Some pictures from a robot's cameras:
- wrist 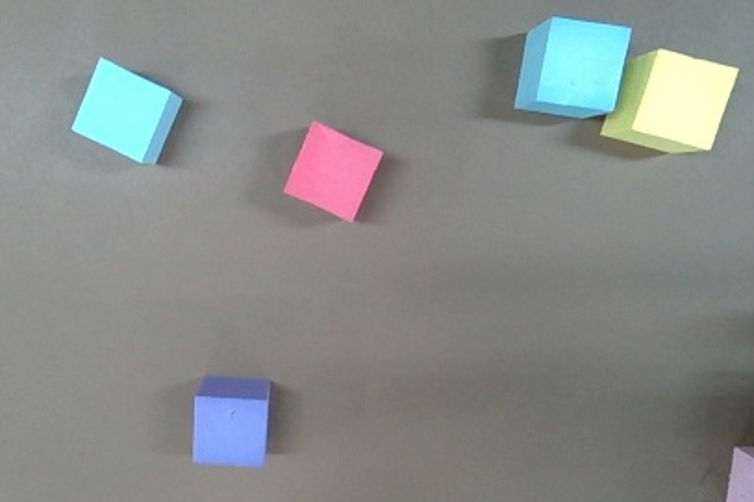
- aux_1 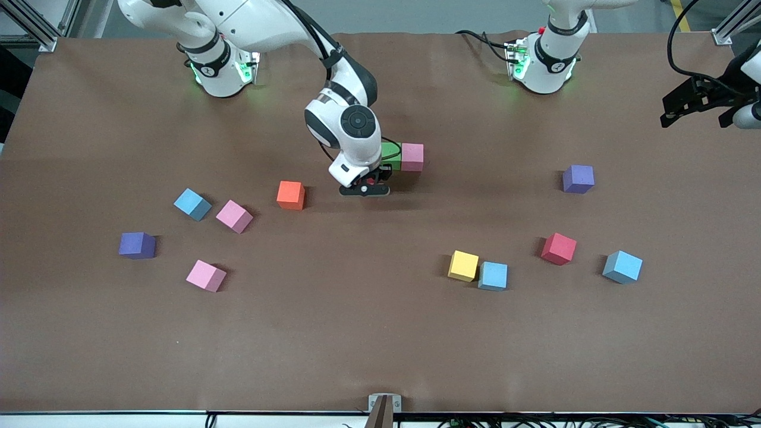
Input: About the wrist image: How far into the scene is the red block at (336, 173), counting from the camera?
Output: About 55.2 centimetres.
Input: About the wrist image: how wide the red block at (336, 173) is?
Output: About 6.0 centimetres.
